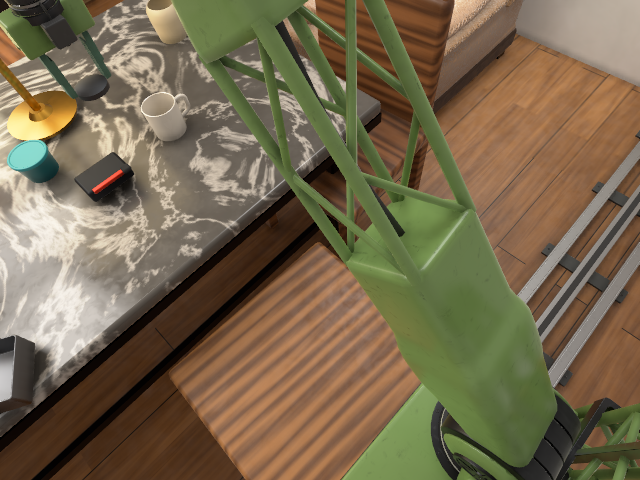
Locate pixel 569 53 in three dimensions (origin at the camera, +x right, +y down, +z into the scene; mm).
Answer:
(1337, -999, 2253)

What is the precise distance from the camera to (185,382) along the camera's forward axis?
106.6 cm

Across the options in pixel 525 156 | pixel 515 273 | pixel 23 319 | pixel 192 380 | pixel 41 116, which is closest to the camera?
pixel 23 319

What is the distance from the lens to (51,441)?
149.4cm

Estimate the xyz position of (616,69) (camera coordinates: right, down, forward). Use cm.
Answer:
(151.0, -86.8, 214.1)

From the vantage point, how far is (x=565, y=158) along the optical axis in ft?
6.349

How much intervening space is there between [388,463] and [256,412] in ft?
1.484

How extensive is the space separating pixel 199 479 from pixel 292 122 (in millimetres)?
1192

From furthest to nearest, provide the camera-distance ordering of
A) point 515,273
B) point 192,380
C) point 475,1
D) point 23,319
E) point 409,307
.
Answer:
1. point 475,1
2. point 515,273
3. point 192,380
4. point 23,319
5. point 409,307

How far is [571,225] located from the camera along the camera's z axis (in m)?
1.763

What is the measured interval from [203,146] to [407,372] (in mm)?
792

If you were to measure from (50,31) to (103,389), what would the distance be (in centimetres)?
136.7

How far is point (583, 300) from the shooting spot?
5.257ft

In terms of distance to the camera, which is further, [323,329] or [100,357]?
[323,329]

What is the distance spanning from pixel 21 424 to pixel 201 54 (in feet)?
3.075

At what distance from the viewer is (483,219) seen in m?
1.809

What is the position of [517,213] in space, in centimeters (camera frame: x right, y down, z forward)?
(85.1, -11.4, 181.1)

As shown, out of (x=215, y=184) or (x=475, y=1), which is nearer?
(x=215, y=184)

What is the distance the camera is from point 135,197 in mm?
1067

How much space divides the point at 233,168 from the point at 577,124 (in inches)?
70.12

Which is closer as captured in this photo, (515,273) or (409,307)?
(409,307)

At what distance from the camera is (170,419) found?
59.09 inches

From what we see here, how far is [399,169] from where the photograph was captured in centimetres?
137.5
